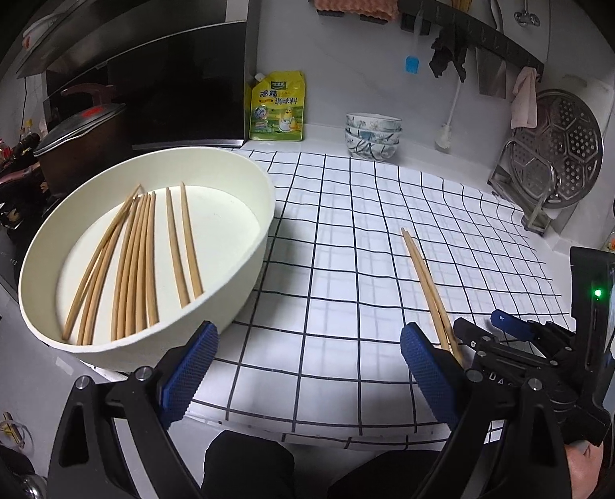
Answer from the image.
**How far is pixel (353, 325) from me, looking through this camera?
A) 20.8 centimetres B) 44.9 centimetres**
A) 20.8 centimetres

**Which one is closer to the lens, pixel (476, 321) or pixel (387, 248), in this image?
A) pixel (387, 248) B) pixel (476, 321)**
B) pixel (476, 321)

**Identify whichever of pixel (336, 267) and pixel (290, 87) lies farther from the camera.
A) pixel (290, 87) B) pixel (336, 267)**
A) pixel (290, 87)

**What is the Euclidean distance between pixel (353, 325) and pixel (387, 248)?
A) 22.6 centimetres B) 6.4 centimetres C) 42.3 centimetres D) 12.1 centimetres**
D) 12.1 centimetres

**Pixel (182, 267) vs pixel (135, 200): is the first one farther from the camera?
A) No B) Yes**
A) No

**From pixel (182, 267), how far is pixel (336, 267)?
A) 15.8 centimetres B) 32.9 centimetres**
A) 15.8 centimetres

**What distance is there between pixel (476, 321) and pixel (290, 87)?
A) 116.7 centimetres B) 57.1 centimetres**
B) 57.1 centimetres

